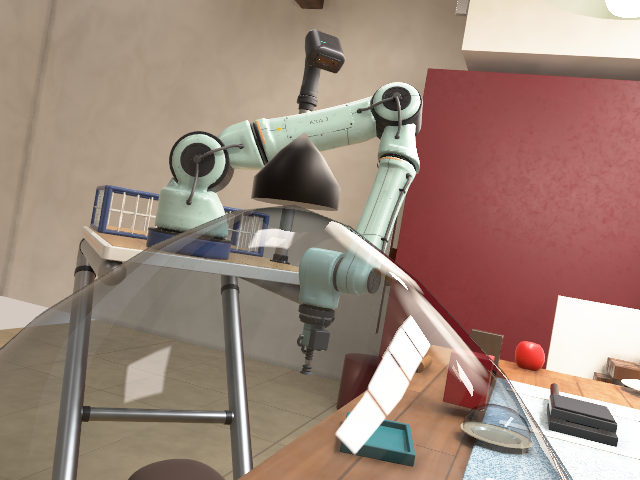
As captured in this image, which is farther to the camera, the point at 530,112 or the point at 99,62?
the point at 99,62

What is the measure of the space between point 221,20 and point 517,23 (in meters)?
2.759

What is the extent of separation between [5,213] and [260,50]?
9.445 ft

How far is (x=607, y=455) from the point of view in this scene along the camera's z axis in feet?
3.413

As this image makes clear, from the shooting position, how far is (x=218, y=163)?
1185mm

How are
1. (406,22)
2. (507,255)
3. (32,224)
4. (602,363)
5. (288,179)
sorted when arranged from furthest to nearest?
(32,224) > (406,22) > (507,255) > (602,363) > (288,179)

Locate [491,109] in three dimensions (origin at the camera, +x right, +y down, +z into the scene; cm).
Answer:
(94.7, -72.0, 329.3)

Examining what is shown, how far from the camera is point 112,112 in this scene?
542.4 cm

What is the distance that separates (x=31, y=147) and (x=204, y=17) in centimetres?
212.7

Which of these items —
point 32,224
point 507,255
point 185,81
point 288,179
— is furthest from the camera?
point 32,224

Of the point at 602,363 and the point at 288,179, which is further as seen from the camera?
the point at 602,363

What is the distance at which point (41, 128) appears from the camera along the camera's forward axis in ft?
18.679

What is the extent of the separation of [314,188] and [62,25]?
617.2 centimetres

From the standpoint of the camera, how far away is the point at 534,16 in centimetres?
320.6

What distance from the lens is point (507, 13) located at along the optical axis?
10.678 feet

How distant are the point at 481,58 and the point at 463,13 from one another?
27.4 centimetres

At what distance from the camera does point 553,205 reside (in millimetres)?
3158

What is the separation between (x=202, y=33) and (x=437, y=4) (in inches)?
79.26

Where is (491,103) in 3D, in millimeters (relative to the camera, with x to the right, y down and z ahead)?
(947, -754, 3295)

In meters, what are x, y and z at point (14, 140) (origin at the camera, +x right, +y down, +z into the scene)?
(-2.860, -0.931, 5.584)

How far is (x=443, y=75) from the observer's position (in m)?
3.393

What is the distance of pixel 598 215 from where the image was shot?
10.112ft

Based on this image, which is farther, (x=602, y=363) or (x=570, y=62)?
(x=570, y=62)
